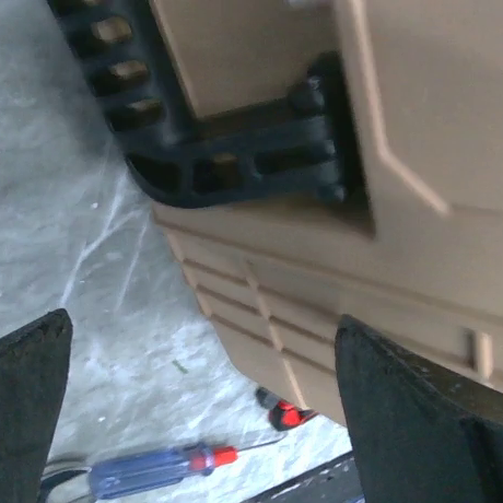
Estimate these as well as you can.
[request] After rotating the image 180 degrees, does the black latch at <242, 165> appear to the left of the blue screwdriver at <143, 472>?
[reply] yes
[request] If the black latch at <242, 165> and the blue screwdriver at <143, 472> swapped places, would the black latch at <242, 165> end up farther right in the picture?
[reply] no
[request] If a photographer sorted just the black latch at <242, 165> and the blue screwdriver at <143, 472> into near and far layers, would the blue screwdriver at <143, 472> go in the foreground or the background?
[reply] the background
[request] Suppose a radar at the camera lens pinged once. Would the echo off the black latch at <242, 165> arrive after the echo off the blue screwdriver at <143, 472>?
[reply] no
